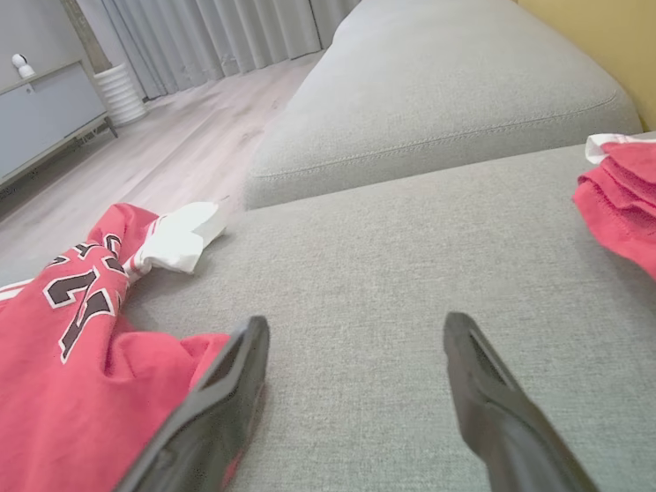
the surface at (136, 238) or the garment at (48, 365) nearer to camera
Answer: The garment at (48, 365).
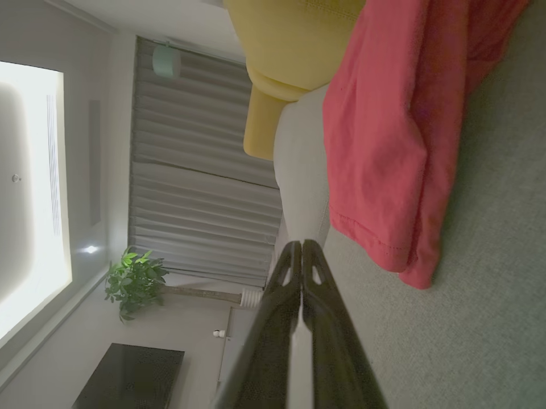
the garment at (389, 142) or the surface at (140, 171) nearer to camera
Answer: The garment at (389, 142).
